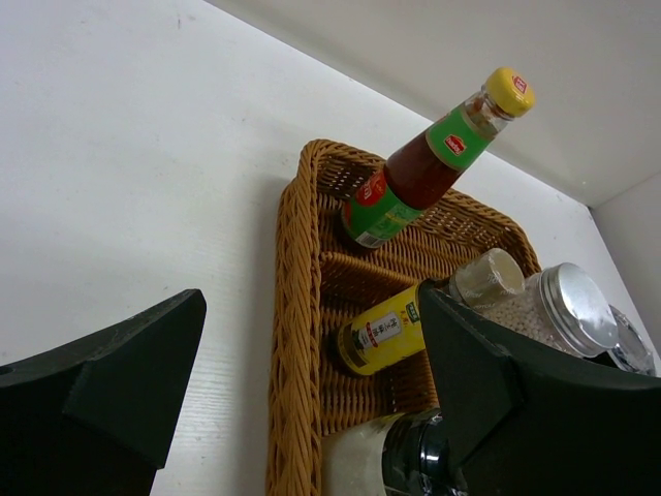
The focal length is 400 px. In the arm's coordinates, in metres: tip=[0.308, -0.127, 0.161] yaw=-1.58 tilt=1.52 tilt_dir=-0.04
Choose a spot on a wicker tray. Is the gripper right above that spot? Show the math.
Wicker tray: at (320, 268)
Where the gripper would land: (191, 400)
Error right in the picture ≈ 0.063 m
Error up in the picture ≈ 0.092 m
Picture right, in the arm's axes = (cos(yaw), sin(yaw)) = (cos(-1.58), sin(-1.58)) = (-0.009, -1.000)
Picture up, in the arm's axes = (-sin(yaw), cos(yaw)) = (1.000, -0.009)
Move = error right × picture right + error up × picture up = 0.063 × (-0.009, -1.000) + 0.092 × (1.000, -0.009) = (0.091, -0.064) m
New position = tip + move = (0.308, -0.127) + (0.091, -0.064) = (0.399, -0.191) m
Length of the move = √(0.091² + (-0.064)²) = 0.111 m
Lined up (within 0.02 m)? 0.111 ≥ 0.02, so no
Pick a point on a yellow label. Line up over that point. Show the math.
Yellow label: at (384, 335)
Where the gripper would land: (191, 400)
Error right in the picture ≈ 0.097 m
Error up in the picture ≈ 0.037 m
Picture right, in the arm's axes = (cos(yaw), sin(yaw)) = (cos(-1.58), sin(-1.58)) = (-0.009, -1.000)
Picture up, in the arm's axes = (-sin(yaw), cos(yaw)) = (1.000, -0.009)
Move = error right × picture right + error up × picture up = 0.097 × (-0.009, -1.000) + 0.037 × (1.000, -0.009) = (0.036, -0.097) m
New position = tip + move = (0.308, -0.127) + (0.036, -0.097) = (0.344, -0.224) m
Length of the move = √(0.036² + (-0.097)²) = 0.103 m
Lined up to begin with (within 0.02 m)? 0.103 ≥ 0.02, so no
